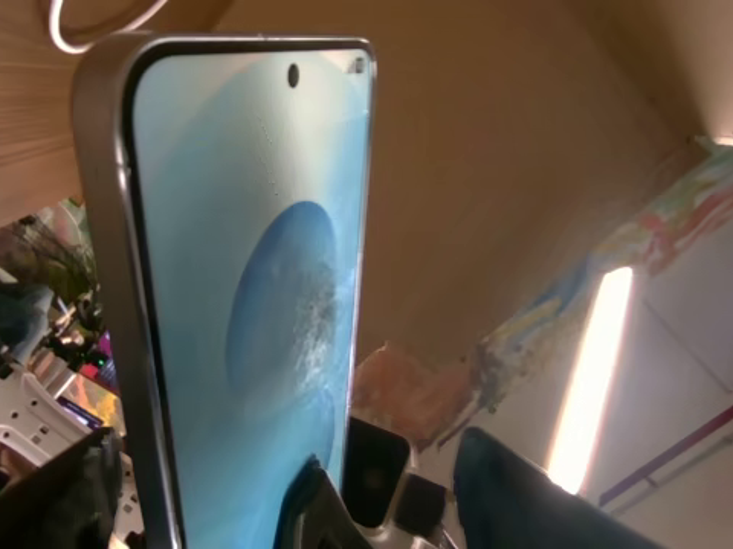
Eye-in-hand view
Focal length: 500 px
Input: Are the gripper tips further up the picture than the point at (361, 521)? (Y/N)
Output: Y
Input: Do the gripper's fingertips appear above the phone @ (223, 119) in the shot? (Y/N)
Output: N
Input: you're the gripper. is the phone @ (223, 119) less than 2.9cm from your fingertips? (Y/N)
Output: N
